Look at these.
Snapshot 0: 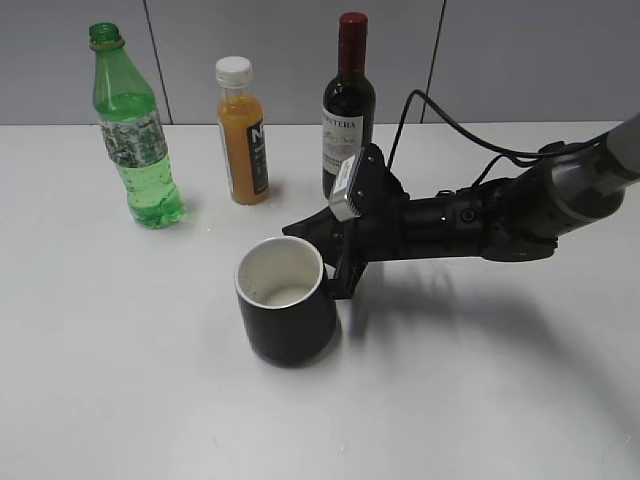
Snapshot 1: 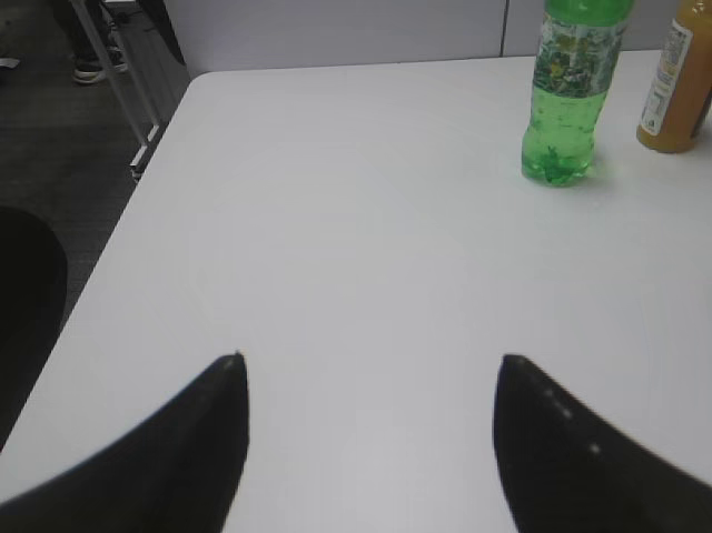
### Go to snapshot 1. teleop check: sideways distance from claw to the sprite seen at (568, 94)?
14.9 cm right

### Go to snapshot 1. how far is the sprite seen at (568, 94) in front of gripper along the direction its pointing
around 31.5 cm

